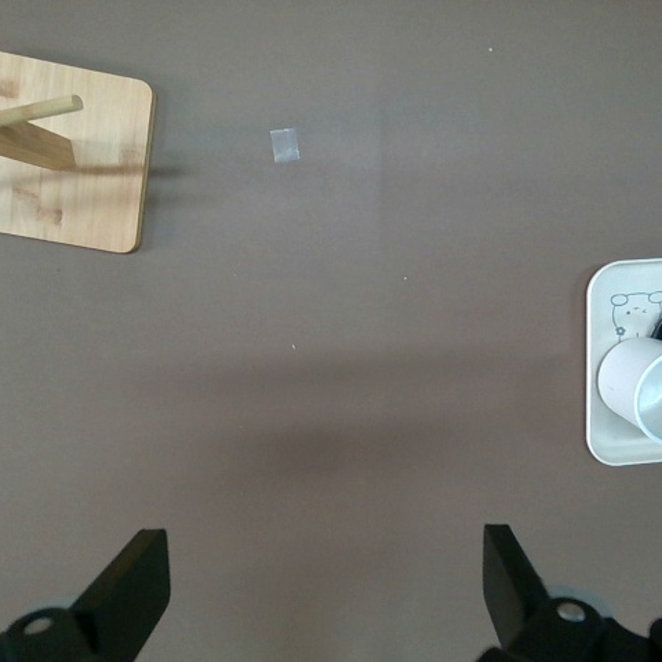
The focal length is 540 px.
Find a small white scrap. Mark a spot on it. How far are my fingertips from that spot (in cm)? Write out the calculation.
Where the fingertips would meet: at (329, 539), depth ≈ 16.4 cm
Small white scrap: at (286, 152), depth ≈ 50.9 cm
Ahead = object depth - fingertip depth = 50.9 - 16.4 = 34.5 cm
Right of the fingertips ≈ -6.3 cm
Down from the fingertips ≈ -23.8 cm
Straight-line distance = √(ahead² + right² + down²) = √(34.5² + (-6.3)² + (-23.8)²) = 42.4 cm
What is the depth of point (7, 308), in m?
0.516
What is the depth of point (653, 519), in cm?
59.3
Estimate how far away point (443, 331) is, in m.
0.545
